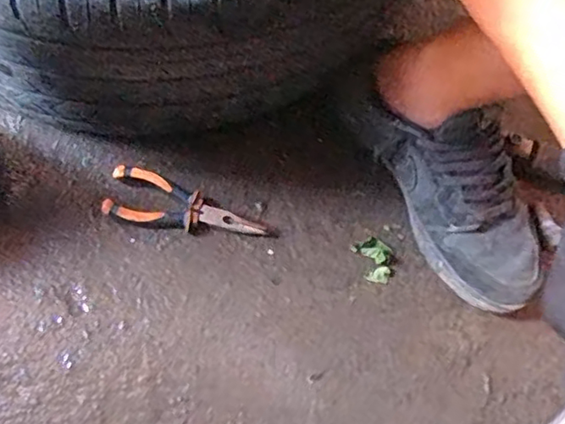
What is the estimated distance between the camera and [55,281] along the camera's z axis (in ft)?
1.720

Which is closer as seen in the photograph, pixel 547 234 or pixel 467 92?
pixel 467 92

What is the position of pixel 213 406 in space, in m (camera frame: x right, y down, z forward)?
(-0.061, 0.167, 0.517)

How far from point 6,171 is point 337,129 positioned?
1.052 ft

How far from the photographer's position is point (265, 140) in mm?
585

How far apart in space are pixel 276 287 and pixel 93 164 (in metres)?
0.213

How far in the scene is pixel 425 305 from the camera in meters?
0.587

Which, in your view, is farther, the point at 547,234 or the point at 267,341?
the point at 547,234

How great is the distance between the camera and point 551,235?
616mm

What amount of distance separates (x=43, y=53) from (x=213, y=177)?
206 mm

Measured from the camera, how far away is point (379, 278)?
58.6 cm

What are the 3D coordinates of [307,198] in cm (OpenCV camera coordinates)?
(2.1, -1.3, 59.0)

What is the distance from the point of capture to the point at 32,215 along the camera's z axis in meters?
0.542

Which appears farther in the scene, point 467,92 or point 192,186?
point 192,186

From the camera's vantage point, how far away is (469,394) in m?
0.569

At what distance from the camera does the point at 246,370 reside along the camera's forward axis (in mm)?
533

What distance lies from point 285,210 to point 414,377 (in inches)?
7.38

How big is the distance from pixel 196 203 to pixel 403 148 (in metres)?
0.192

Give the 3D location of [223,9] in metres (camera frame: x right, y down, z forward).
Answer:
(-0.043, -0.143, 0.423)

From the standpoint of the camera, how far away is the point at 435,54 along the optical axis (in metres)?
0.527

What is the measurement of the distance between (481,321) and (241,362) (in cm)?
22.4
